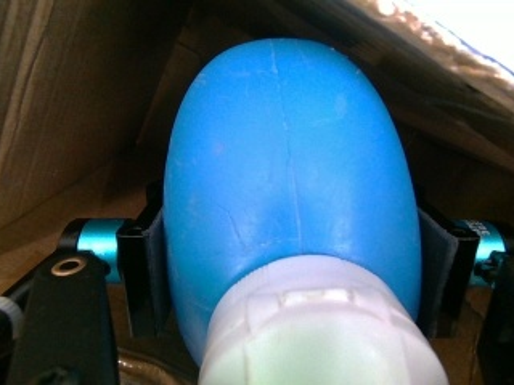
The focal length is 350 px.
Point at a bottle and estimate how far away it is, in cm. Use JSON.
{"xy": [291, 217], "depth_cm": 7.4}
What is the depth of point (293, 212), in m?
0.074
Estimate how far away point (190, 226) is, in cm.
8.0
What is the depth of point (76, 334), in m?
0.056
